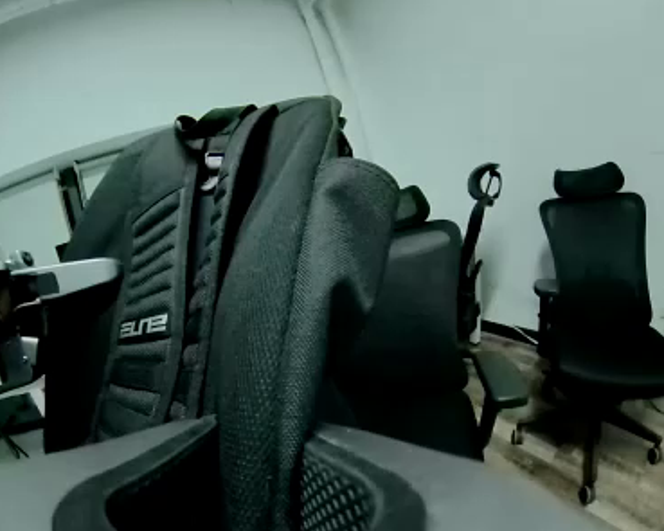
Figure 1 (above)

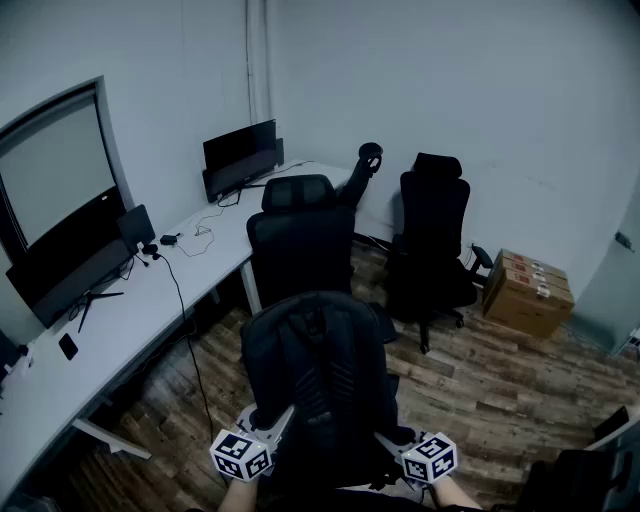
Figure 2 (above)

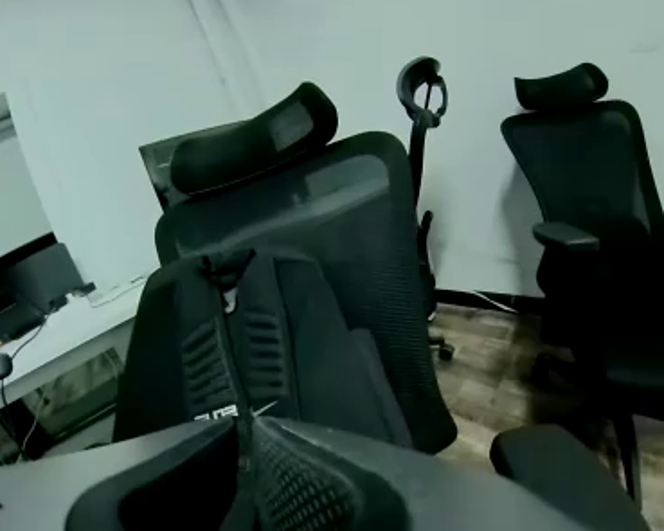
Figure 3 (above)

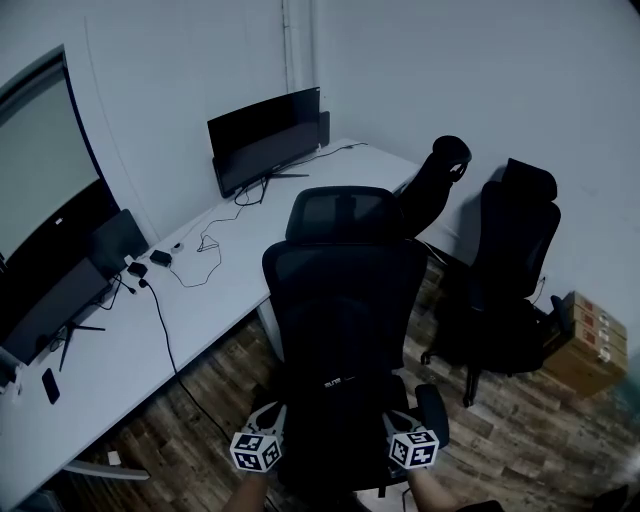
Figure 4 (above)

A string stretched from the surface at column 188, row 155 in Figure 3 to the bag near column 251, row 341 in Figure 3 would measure 45cm.
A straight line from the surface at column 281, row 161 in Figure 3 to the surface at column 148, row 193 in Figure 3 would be 94cm long.
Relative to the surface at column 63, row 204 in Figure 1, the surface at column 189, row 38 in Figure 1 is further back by 28cm.
